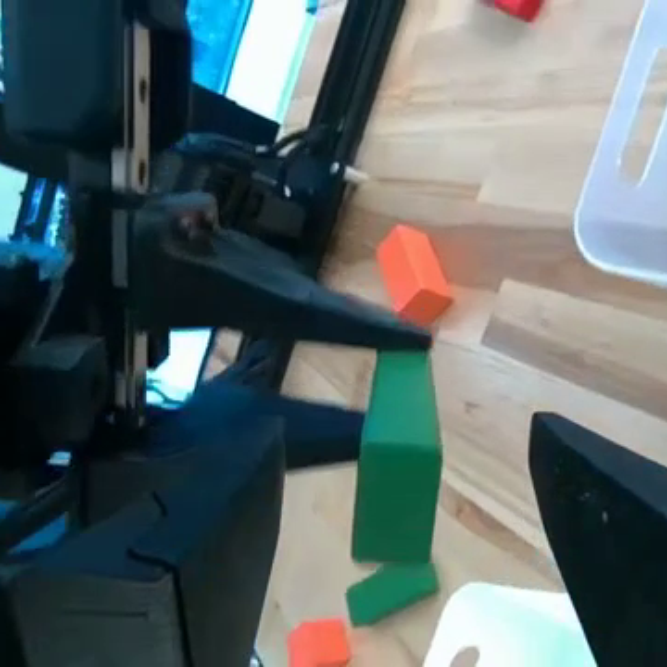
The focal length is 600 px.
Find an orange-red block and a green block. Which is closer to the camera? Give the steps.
Orange-red block: pixel (328, 640), depth ≈ 41.0 cm
Green block: pixel (397, 484), depth ≈ 11.4 cm
Comparison: 11.4 < 41.0
Answer: green block
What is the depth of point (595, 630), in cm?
8.3
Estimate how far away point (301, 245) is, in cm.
54.7
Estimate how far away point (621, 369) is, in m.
0.30
